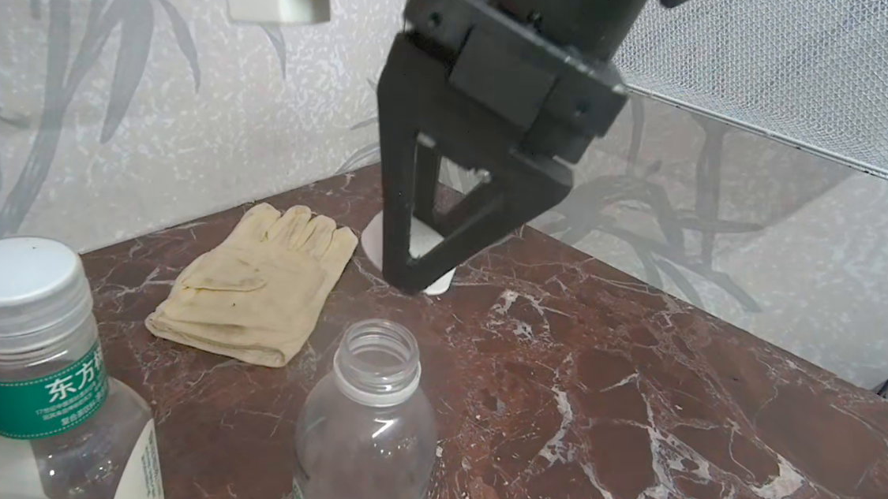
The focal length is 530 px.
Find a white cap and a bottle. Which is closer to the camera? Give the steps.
White cap: at (16, 293), depth ≈ 17.0 cm
Bottle: at (363, 474), depth ≈ 24.9 cm
Compare the depths: 17.0 < 24.9
Closer: white cap
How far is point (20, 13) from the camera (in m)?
0.451
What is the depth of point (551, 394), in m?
0.483
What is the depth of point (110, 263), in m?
0.532
